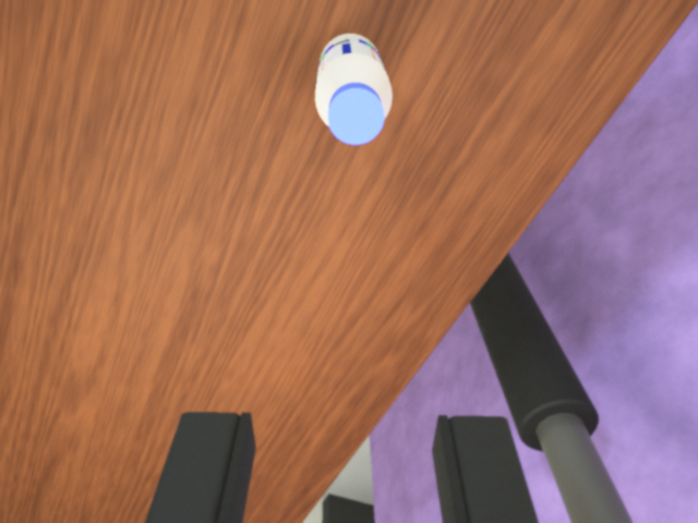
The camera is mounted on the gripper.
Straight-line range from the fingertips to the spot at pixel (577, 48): 36.7 cm.
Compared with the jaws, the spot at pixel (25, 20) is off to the left.
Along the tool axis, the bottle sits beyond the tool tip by 19.6 cm.
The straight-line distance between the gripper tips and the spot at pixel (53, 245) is 43.5 cm.
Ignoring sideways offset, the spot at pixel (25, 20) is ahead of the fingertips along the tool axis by 31.7 cm.
